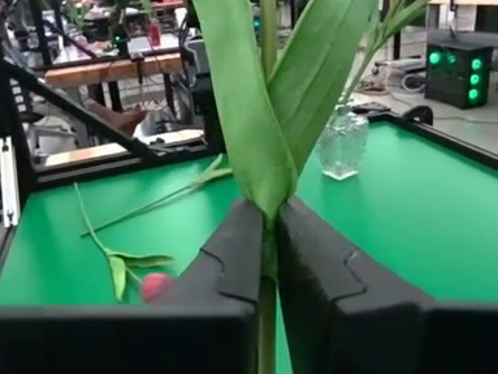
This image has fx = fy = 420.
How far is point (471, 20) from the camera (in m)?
3.843
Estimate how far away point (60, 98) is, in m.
0.732
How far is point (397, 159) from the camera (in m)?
0.730
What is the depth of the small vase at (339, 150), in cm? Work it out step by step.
Physical size ≈ 10.9 cm
Endpoints: (331, 176), (352, 113)
Size in the image = √((352 − 331)² + (176 − 113)²) = 66 px
Depth = focal length × physical size ÷ size in the image = 420 × 10.9 ÷ 66 = 69.4 cm
